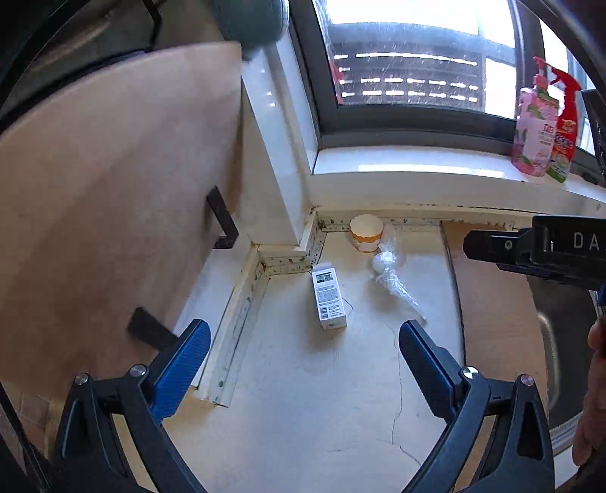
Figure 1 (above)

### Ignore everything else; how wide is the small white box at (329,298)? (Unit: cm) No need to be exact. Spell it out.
Four centimetres.

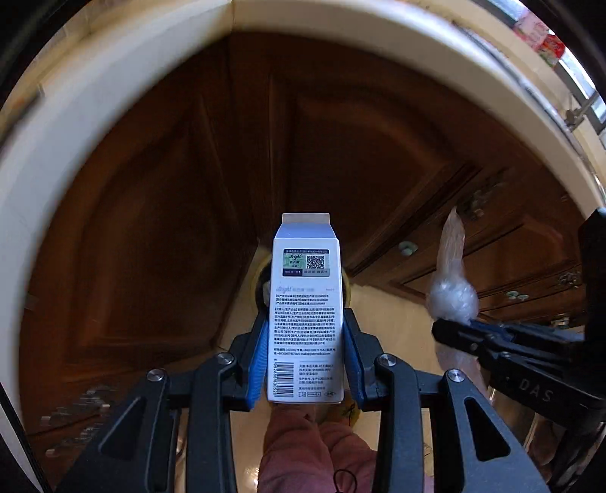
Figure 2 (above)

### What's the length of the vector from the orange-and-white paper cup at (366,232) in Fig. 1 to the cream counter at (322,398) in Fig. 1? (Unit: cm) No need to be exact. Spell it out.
Twenty-seven centimetres.

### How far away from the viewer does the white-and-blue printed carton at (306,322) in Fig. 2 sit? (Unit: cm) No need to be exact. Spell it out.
Eleven centimetres.

